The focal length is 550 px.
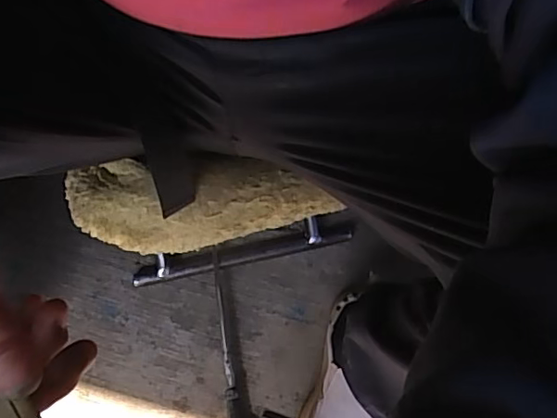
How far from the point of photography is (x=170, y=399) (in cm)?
63.1

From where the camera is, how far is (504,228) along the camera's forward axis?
22.8 cm

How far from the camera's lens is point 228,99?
1.272 ft

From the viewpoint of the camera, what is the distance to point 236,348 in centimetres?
65.8

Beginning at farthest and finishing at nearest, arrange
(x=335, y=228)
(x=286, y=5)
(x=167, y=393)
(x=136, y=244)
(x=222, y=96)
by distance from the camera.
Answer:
(x=335, y=228) → (x=167, y=393) → (x=136, y=244) → (x=222, y=96) → (x=286, y=5)

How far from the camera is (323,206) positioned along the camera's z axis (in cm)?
50.4

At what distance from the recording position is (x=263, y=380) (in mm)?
647

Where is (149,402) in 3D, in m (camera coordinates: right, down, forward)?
(-0.155, 0.232, 0.629)

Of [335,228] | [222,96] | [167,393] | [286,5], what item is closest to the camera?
[286,5]

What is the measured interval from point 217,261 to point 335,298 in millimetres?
156

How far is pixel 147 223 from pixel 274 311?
0.867 feet

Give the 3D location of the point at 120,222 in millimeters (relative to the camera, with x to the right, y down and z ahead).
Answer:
(-138, 13, 470)

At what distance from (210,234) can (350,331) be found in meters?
0.184

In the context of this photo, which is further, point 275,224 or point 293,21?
point 275,224

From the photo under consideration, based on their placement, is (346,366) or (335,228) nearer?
(346,366)

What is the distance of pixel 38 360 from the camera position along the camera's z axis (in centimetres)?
19.8

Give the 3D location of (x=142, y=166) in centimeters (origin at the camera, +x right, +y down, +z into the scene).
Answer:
(-12.0, -3.6, 47.8)

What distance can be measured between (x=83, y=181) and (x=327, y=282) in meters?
0.340

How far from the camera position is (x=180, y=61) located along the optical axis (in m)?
0.376

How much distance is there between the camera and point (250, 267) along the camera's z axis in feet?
2.297

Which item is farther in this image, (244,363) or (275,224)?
(244,363)

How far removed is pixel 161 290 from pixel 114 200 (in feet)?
0.777

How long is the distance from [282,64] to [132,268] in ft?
1.361
